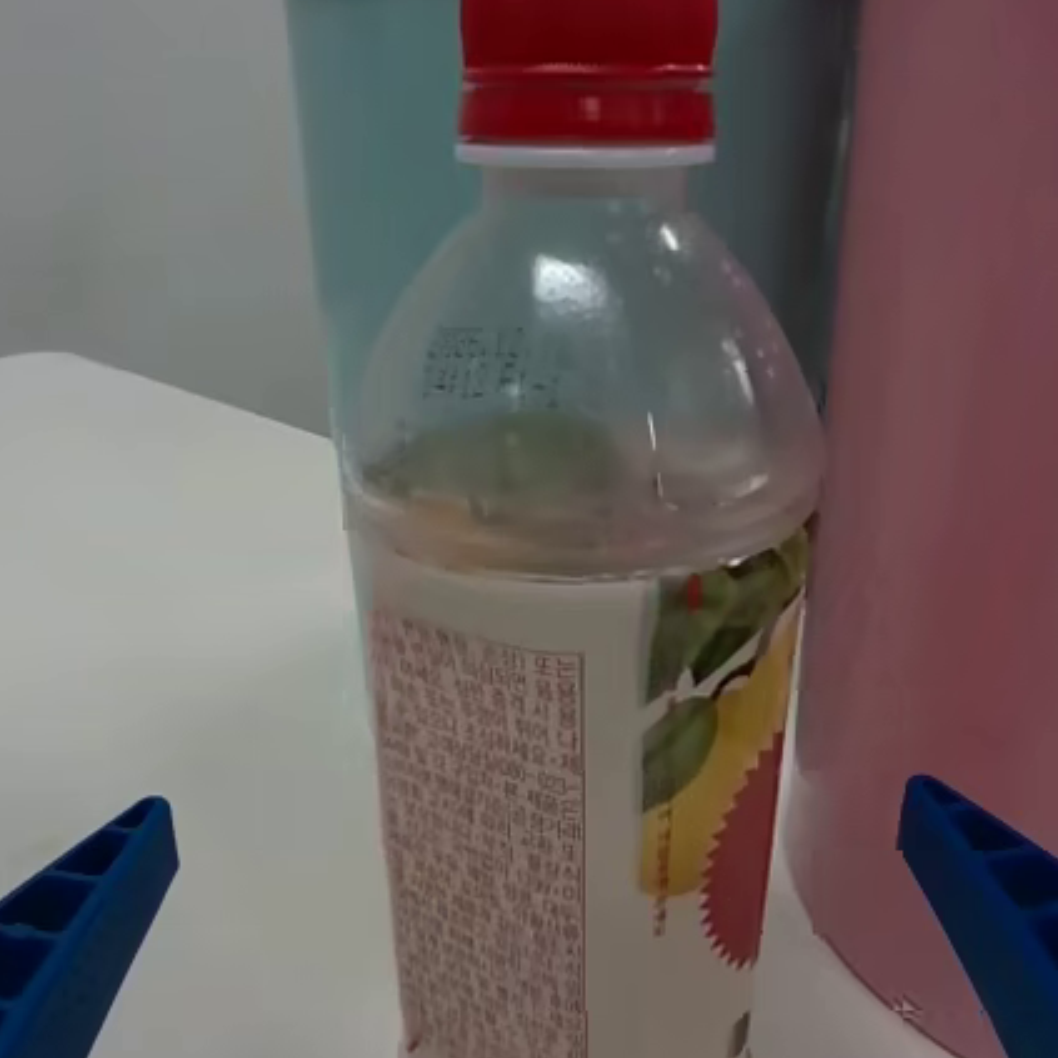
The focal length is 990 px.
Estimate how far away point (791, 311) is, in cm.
24.1
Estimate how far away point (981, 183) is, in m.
0.153
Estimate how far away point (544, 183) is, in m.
0.115
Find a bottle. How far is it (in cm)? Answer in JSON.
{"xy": [581, 606], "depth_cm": 11.4}
